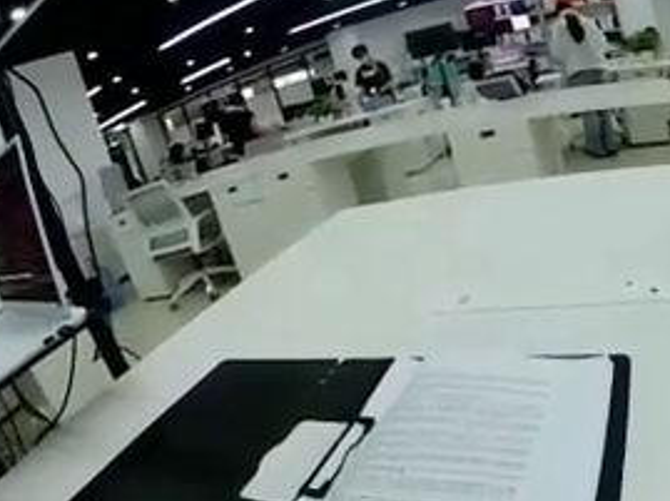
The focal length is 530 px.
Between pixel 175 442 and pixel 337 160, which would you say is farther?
pixel 337 160

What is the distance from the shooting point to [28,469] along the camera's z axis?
540mm

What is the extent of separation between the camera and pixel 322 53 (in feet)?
19.545

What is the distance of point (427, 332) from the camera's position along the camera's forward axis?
1.886ft

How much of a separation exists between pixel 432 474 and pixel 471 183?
225.5 cm

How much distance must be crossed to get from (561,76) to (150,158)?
4202mm

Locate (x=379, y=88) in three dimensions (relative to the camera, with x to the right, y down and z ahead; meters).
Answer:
(0.492, -1.795, 5.612)

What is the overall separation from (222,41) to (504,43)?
3.037 m

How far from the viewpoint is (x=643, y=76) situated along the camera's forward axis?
4.106m

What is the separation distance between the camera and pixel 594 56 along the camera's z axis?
390.5 centimetres

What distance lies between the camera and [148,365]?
2.444 feet

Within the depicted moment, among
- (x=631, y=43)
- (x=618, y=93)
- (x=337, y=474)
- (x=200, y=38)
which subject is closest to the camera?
(x=337, y=474)

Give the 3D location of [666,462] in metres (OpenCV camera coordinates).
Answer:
(0.227, 0.133, 0.284)

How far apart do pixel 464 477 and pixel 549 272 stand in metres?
0.370

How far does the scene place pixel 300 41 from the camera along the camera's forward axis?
5.888 metres

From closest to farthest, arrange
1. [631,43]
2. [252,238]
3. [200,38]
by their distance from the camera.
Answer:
1. [252,238]
2. [631,43]
3. [200,38]

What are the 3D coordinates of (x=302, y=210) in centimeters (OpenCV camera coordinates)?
(-17.4, -21.8, 285.7)

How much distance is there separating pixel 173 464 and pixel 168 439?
0.054 metres

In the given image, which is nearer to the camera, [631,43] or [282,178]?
[282,178]

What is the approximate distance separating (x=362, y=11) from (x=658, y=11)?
3935mm

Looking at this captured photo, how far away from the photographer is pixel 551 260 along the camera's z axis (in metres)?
0.660

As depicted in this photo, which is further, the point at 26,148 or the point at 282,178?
the point at 282,178

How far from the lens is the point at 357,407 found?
0.475 metres
